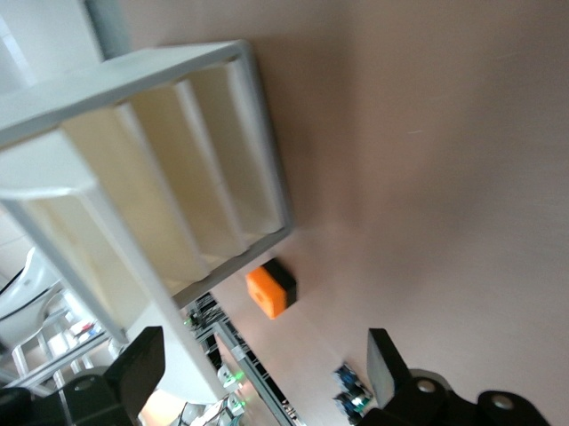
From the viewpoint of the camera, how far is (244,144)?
18.54 inches

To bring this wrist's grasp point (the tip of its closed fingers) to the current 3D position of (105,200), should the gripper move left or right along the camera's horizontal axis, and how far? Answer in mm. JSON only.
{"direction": "left", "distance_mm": 103}

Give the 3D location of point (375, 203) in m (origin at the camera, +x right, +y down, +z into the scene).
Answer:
(0.092, -0.014, 0.357)

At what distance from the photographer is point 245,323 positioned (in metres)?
1.224

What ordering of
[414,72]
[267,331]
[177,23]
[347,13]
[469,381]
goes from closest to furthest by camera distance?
1. [414,72]
2. [347,13]
3. [469,381]
4. [177,23]
5. [267,331]

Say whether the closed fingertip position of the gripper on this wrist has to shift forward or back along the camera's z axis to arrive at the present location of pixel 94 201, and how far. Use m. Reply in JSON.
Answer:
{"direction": "forward", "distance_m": 0.046}

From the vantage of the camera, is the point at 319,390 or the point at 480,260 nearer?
the point at 480,260

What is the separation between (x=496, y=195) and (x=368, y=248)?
17.7 cm

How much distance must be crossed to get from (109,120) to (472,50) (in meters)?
0.324

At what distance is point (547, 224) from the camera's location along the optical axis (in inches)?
8.96

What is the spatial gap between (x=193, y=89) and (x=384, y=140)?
0.222 meters

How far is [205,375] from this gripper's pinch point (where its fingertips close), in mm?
185

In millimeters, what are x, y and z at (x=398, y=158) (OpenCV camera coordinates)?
(98, -51, 303)

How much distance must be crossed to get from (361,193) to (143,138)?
0.239 m

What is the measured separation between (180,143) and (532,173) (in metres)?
0.350

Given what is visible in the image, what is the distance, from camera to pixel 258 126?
442 millimetres

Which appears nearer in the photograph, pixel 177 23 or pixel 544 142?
pixel 544 142

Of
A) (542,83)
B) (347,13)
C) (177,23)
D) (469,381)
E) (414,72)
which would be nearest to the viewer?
(542,83)

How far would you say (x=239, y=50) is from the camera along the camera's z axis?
1.271ft

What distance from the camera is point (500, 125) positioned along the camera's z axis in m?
0.221

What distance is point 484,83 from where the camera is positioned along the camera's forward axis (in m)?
0.216

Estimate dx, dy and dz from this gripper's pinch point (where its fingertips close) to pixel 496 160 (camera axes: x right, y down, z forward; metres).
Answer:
(0.153, -0.101, 0.069)

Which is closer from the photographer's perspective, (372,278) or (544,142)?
(544,142)

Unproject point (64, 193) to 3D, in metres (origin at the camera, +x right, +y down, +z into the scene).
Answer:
(-0.137, -0.015, 0.210)

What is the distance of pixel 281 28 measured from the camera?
0.343m

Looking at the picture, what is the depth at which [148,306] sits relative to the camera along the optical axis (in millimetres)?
329

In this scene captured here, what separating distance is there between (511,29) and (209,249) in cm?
41.2
